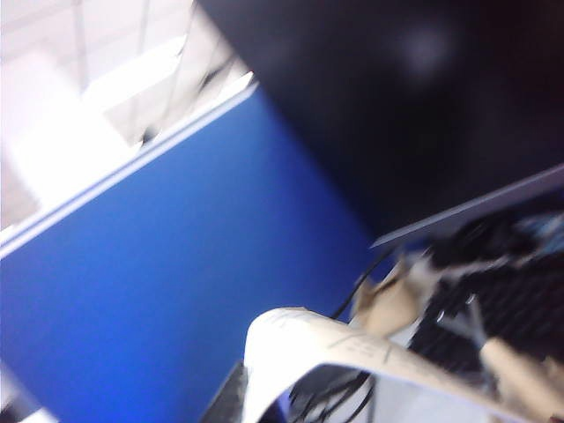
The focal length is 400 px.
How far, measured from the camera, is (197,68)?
4093mm

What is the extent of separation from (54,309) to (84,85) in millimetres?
3371

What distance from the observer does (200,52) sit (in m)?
3.941

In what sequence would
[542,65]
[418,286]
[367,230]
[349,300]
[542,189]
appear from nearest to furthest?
[542,65], [542,189], [367,230], [418,286], [349,300]

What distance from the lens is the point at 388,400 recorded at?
1.552 ft

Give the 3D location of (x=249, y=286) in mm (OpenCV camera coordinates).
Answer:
(-62, 128, 668)

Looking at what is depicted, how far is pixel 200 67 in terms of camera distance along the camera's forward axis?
4.110 metres

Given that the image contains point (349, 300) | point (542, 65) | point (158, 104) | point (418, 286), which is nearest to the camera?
point (542, 65)

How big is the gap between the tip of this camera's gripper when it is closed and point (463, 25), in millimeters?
298

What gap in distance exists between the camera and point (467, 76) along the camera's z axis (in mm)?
315

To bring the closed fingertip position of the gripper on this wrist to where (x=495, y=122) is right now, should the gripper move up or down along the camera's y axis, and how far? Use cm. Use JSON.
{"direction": "up", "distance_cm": 10.8}

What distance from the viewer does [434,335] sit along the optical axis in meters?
0.453

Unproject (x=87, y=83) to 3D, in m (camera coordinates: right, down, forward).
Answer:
(-1.677, -1.068, 3.390)

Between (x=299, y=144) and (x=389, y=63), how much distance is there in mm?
161

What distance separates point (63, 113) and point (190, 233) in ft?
9.240

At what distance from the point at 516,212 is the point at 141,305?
0.533 meters

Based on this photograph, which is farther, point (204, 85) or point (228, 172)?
point (204, 85)

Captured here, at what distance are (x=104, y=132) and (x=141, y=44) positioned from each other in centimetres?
92.9

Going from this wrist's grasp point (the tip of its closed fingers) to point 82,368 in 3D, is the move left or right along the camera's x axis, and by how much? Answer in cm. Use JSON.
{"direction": "left", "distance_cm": 26.8}

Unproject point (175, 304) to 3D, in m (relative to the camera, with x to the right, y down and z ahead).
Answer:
(-0.170, 0.144, 0.614)

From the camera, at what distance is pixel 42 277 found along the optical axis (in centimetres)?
55.1

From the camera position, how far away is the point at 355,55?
1.192ft

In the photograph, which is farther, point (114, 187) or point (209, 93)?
point (209, 93)

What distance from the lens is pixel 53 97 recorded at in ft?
9.614

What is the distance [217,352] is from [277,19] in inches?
18.76

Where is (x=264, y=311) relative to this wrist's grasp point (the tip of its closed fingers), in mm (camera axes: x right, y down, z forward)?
(-28, 132, 574)

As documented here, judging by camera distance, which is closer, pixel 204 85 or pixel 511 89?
pixel 511 89
